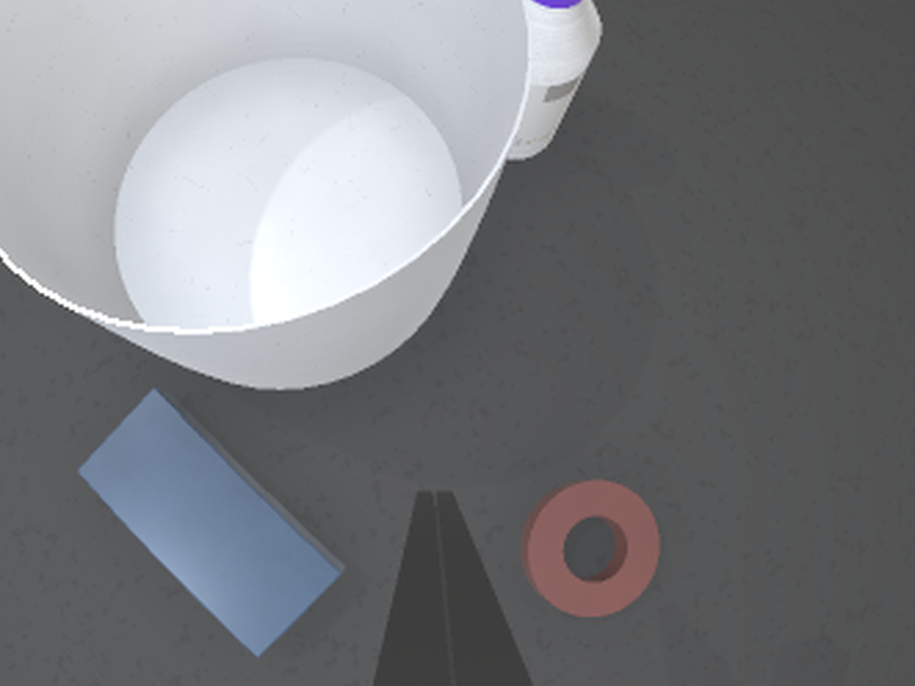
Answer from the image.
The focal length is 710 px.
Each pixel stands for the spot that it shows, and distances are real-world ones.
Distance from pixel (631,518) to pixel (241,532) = 7.1 inches
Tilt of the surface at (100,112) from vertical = 2 deg
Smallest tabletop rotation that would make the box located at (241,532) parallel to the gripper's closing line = 43 deg
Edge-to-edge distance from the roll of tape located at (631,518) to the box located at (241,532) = 3.3 inches
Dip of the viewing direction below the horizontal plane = 78 deg
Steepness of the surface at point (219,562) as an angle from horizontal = 0 deg
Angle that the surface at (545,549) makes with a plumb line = 89 deg
